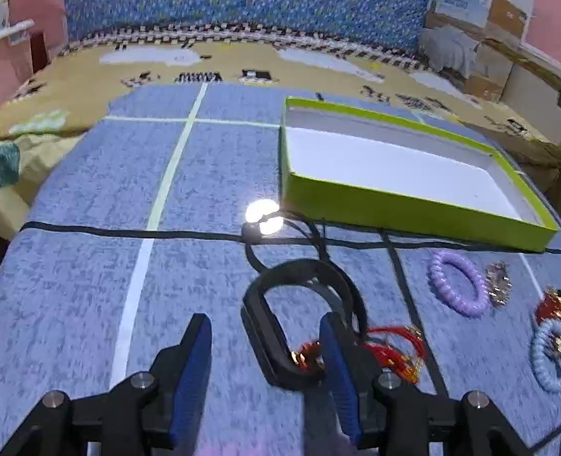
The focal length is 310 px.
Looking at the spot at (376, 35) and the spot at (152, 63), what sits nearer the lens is the spot at (152, 63).
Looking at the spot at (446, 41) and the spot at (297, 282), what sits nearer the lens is the spot at (297, 282).
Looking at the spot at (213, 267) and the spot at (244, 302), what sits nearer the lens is the spot at (244, 302).
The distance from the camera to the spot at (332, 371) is 0.094 m.
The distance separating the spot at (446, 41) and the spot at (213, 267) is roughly 1.504 m.
